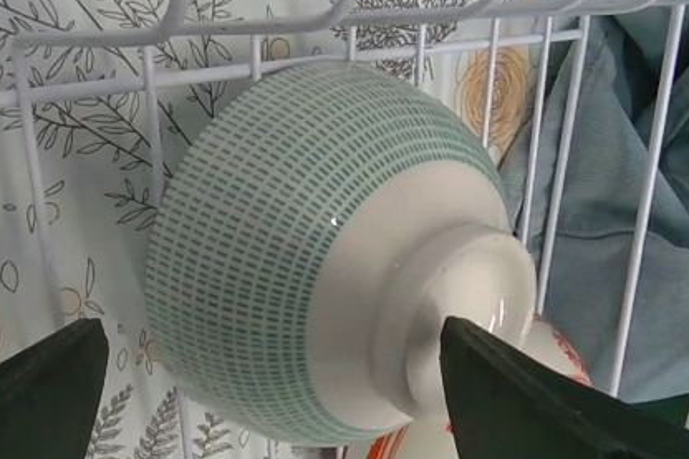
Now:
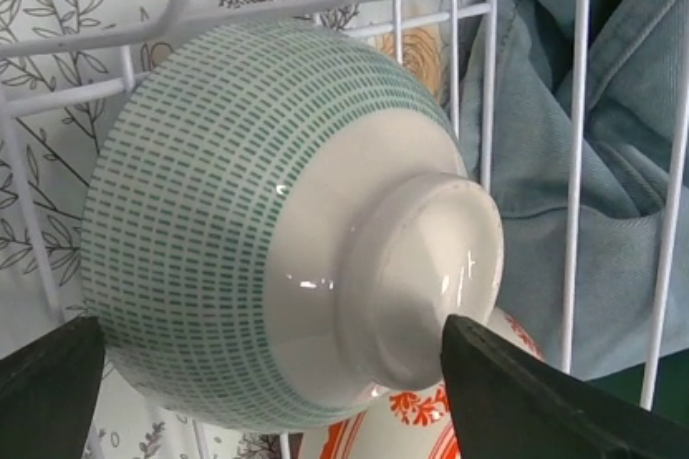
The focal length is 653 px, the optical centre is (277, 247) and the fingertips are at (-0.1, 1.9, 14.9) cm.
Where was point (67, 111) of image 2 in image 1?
[192, 90]
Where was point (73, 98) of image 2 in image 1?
[199, 78]
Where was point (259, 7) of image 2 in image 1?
[368, 14]
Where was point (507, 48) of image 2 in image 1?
[593, 75]
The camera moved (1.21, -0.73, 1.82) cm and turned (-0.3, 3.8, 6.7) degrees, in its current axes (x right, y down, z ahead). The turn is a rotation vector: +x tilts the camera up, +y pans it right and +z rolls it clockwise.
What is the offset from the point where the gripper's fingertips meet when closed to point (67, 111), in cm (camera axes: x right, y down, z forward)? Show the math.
Same point in image 1: (192, 90)
Lens distortion: small
With the camera's turn undone = (192, 90) rotated by (0.3, -3.8, -6.7) degrees = (129, 98)
Shift in x = 129 − 67 = 62 px
Pixels from centre = 129 − 277 = -148 px
Depth = (focal length × move right − pixels from centre × move ahead) / shift = (653 × 1.21 − (-148) × 1.82) / 62 = (790.13 − (-269.36)) / 62 = 1059.49 / 62 = 17.1 cm
Right of the camera = (x − centre x) × depth / focal length = (67 − 277) × 17.1 / 653 = -5.5 cm
Down from the camera = (y − centre y) × depth / focal length = (111 − 247) × 17.1 / 653 = -3.6 cm
Offset = (right, down, depth) − fingertips = (-5.5, -3.6, 17.1) − (-0.1, 1.9, 14.9) = (-5.4, -5.5, 2.2) cm
If I closed now, would that point be between the fingertips? no
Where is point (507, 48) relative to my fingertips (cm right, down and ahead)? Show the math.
Same point in image 1: (593, 75)
Lens distortion: small, but the parallax is too slight for a reliable depth
Estimated depth ≈ 23.6 cm
Right of the camera = (x − centre x) × depth / focal length = (507 − 277) × 23.6 / 653 = 8.3 cm
Down from the camera = (y − centre y) × depth / focal length = (48 − 247) × 23.6 / 653 = -7.2 cm
Offset = (right, down, depth) − fingertips = (8.3, -7.2, 23.6) − (-0.1, 1.9, 14.9) = (8.4, -9.1, 8.7) cm
If I closed now, would that point be between the fingertips? no
